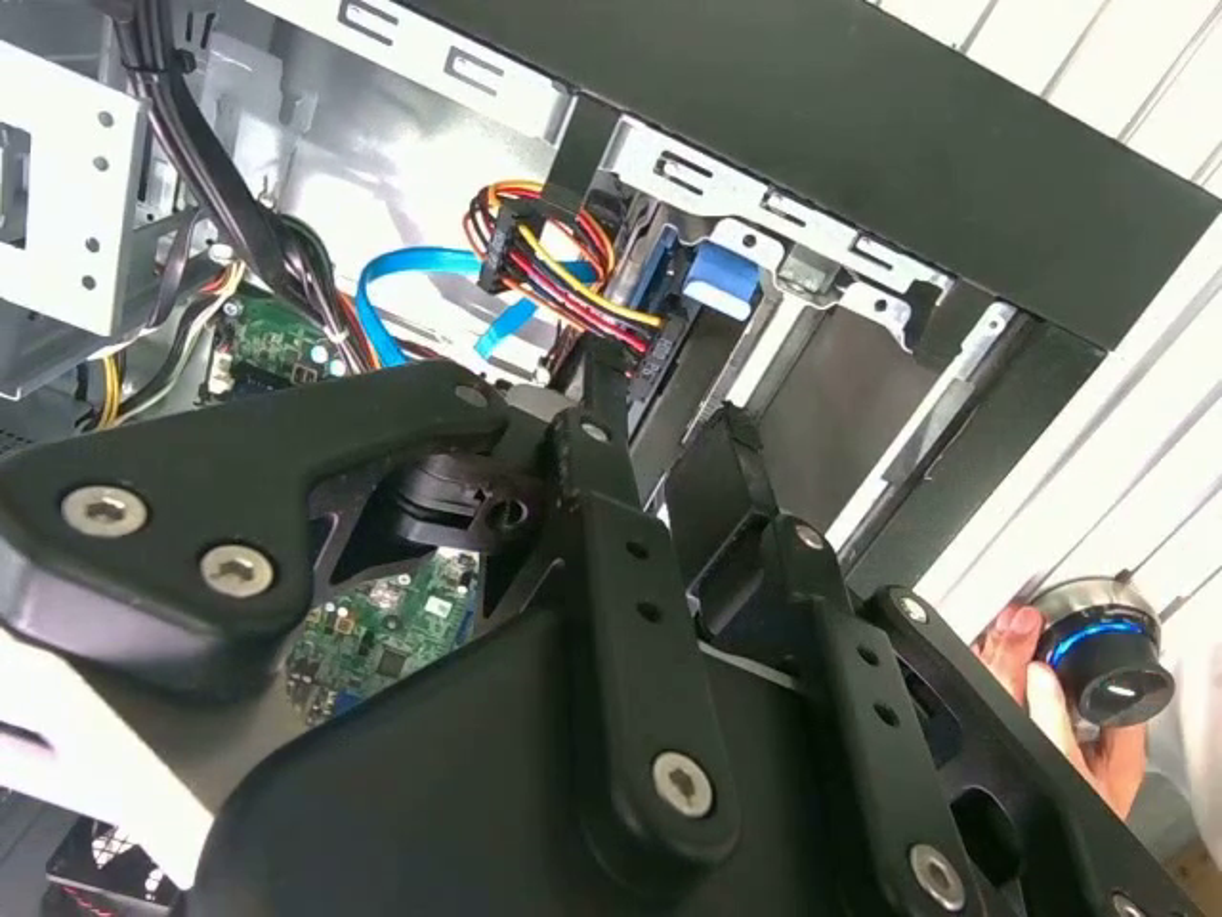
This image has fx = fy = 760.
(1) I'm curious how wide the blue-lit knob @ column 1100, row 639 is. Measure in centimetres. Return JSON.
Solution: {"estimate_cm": 5.7}
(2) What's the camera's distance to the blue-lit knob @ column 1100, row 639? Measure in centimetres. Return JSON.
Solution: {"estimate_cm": 39.0}
